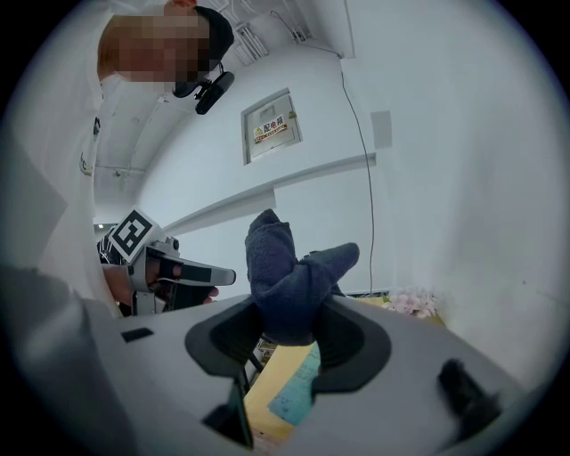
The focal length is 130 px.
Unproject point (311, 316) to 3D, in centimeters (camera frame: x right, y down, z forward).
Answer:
(1.6, 5.9, 7.9)

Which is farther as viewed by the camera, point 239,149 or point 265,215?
point 239,149

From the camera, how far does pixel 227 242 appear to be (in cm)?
128.9

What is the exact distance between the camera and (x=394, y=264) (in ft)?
2.067

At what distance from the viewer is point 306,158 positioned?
2.484 feet

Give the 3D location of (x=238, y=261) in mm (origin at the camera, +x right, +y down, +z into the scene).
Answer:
(-466, 329, 1237)

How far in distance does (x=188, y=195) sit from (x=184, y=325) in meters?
1.727

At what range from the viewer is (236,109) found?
3.288 ft

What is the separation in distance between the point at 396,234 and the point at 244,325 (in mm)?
813

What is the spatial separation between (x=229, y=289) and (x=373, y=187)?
62.33 inches

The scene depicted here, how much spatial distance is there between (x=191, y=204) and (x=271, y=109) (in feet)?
4.041

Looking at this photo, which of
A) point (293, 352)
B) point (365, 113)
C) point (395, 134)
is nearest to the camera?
point (293, 352)

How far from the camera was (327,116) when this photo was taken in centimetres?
68.2

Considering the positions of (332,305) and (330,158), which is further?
(330,158)

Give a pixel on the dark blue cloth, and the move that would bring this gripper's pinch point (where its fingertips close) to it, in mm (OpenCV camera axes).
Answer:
[282,268], offset (4, -23, -10)

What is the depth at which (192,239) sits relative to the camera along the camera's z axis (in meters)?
1.584

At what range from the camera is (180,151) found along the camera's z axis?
4.715 feet

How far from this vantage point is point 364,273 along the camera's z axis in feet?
2.338
